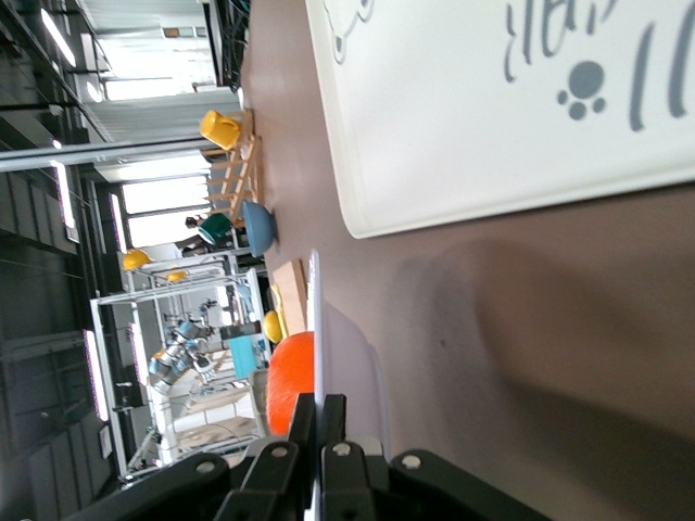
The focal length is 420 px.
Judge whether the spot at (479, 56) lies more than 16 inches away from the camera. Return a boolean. False
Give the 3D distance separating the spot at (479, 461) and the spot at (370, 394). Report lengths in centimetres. 12.5 centimetres.
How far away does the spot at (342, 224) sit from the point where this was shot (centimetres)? 45.9 centimetres.
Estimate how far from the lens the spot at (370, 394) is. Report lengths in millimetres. 187 millimetres.
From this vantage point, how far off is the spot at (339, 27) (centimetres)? 35.3 centimetres.
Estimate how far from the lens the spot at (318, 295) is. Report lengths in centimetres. 20.2 centimetres.
